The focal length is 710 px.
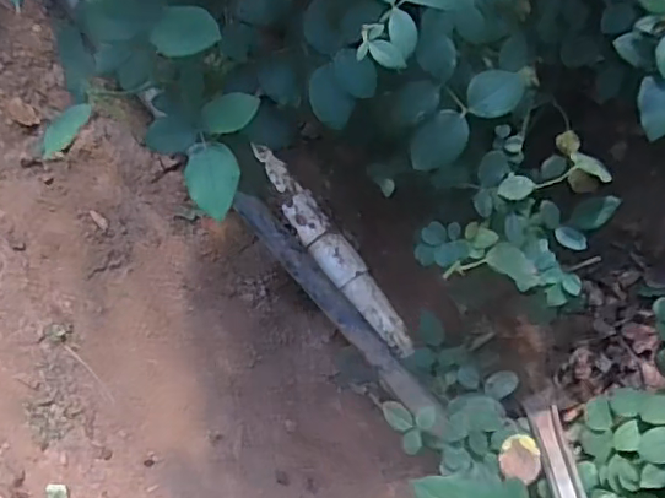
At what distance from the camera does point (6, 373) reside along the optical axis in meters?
0.86

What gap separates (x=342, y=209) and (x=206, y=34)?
16.67 inches

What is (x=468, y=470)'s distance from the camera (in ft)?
2.37

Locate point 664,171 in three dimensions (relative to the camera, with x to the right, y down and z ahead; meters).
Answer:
(0.406, -0.095, 0.864)

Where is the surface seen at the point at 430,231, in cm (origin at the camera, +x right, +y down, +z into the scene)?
(8.8, -1.6, 63.7)

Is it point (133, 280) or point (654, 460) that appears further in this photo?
point (133, 280)

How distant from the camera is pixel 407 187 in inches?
33.87

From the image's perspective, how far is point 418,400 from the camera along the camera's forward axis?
2.616ft

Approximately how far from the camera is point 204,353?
0.86 metres

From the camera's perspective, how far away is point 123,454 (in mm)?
846

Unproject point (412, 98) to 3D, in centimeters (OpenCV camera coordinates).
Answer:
(6.4, -12.0, 56.6)

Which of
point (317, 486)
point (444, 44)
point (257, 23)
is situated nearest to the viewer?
point (444, 44)

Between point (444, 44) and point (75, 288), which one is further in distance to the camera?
point (75, 288)

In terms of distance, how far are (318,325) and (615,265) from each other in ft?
1.21

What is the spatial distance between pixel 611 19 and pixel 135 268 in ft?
1.97

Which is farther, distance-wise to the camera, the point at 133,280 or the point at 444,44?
the point at 133,280

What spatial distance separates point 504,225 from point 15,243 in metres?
0.61

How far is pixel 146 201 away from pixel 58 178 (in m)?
0.12

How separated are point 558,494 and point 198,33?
50.1 centimetres

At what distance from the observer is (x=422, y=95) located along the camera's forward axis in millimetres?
562

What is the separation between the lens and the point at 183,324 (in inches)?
34.03

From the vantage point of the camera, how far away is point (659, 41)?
600 millimetres

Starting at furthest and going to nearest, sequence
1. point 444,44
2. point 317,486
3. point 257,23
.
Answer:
1. point 317,486
2. point 257,23
3. point 444,44
